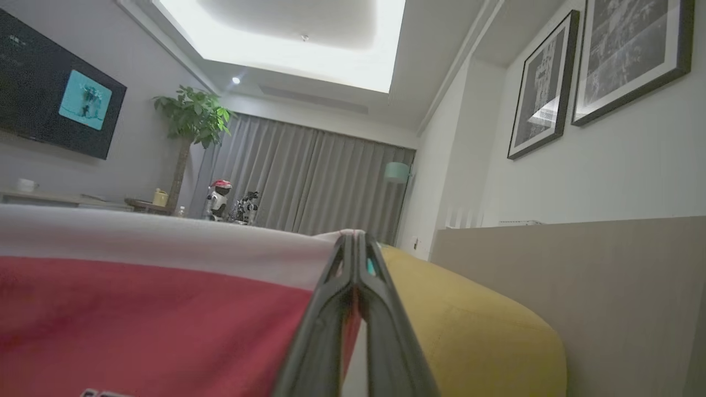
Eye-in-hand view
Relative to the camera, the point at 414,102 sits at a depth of 3.15 m.
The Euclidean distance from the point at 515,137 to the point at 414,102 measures 1.87 m.
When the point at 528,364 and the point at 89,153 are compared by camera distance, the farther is the point at 89,153.
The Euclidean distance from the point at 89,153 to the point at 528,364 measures 3.28 m.
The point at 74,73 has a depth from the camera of 1.99 m.
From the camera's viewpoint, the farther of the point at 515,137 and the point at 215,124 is the point at 215,124.
